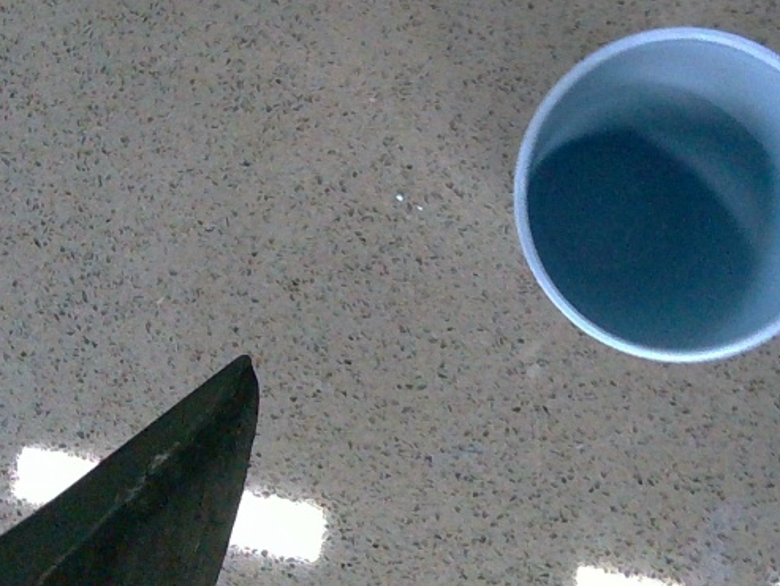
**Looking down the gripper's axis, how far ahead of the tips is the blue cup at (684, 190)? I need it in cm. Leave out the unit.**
14.2

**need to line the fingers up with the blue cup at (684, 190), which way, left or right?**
right

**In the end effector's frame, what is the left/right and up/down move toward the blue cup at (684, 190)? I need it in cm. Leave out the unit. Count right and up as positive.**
7.9, -3.2

